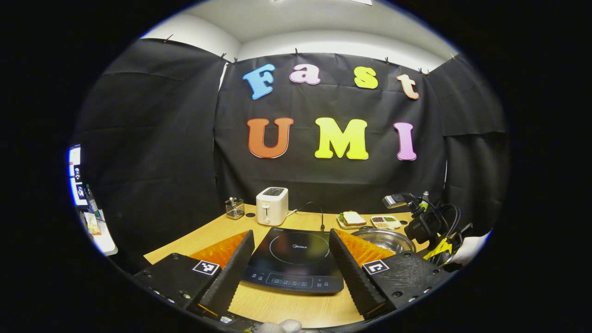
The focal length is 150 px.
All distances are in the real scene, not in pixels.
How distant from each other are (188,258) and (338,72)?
123.8 cm

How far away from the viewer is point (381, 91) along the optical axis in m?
0.809

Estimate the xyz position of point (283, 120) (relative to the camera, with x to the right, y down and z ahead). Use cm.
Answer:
(-7.1, -35.9, 90.7)

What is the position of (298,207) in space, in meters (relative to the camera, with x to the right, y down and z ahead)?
(0.022, 0.284, 0.918)

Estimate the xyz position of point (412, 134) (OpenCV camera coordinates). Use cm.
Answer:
(81.7, -27.2, 75.6)

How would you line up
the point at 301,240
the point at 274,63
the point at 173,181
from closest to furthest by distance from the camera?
the point at 301,240
the point at 173,181
the point at 274,63

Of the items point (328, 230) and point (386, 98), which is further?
point (386, 98)

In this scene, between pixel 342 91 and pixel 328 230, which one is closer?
pixel 328 230

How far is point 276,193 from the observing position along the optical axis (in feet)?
2.300

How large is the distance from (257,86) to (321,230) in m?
1.121

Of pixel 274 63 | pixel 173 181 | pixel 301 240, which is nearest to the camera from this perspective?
pixel 301 240

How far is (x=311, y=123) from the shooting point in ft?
2.939

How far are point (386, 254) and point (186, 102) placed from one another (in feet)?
3.404

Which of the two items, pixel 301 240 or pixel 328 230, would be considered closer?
pixel 301 240

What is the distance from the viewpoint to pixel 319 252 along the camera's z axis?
391mm

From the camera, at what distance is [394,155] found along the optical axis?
80.4cm

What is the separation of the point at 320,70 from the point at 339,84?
20.3cm

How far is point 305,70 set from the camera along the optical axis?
874mm

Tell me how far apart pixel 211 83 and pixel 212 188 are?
84.7 centimetres

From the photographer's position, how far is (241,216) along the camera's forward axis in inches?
27.11

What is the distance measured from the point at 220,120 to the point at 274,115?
39.9 centimetres

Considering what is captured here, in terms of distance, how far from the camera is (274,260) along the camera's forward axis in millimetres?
344

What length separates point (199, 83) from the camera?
0.659 m
